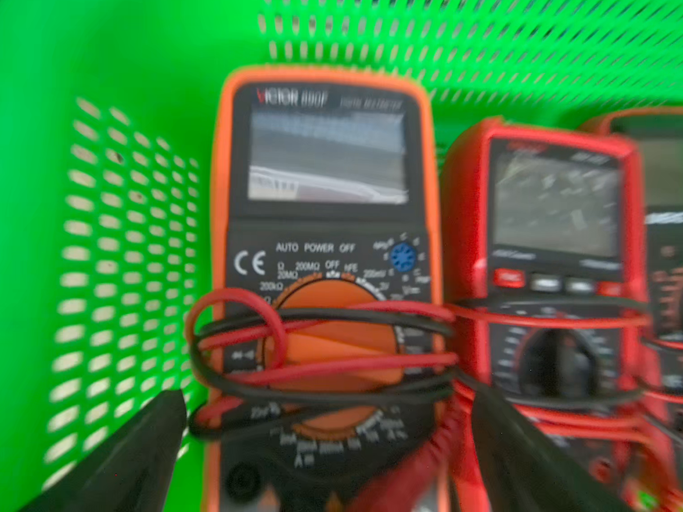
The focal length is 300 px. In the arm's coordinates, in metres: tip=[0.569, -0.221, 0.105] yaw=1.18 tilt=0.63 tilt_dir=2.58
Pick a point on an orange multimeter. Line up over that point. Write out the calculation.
Orange multimeter: pixel (327, 207)
Going straight down, the gripper lands at: (333, 406)
Offset right in the image ≈ -0.002 m
Offset up in the image ≈ 0.061 m
Image right, in the arm's axes = (cos(yaw), sin(yaw)) = (cos(1.18), sin(1.18)) = (0.381, 0.925)
Image up, in the arm's axes = (-sin(yaw), cos(yaw)) = (-0.925, 0.381)
Move = offset right · image right + offset up · image up = -0.002 · (0.381, 0.925) + 0.061 · (-0.925, 0.381) = (-0.057, 0.021) m
Goal = tip + move = (0.569, -0.221) + (-0.057, 0.021) = (0.512, -0.200) m
Distance to move = √((-0.057)² + 0.021²) = 0.061 m
Lined up already (within 0.02 m)? 0.061 ≥ 0.02, so no
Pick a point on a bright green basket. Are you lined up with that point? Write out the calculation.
Bright green basket: pixel (114, 51)
Going straight down, the gripper lands at: (333, 406)
Offset right in the image ≈ -0.073 m
Offset up in the image ≈ 0.107 m
Image right, in the arm's axes = (cos(yaw), sin(yaw)) = (cos(1.18), sin(1.18)) = (0.381, 0.925)
Image up, in the arm's axes = (-sin(yaw), cos(yaw)) = (-0.925, 0.381)
Move = offset right · image right + offset up · image up = -0.073 · (0.381, 0.925) + 0.107 · (-0.925, 0.381) = (-0.127, -0.027) m
Goal = tip + move = (0.569, -0.221) + (-0.127, -0.027) = (0.442, -0.248) m
Distance to move = √((-0.127)² + (-0.027)²) = 0.130 m
Lined up (within 0.02 m)? 0.130 ≥ 0.02, so no
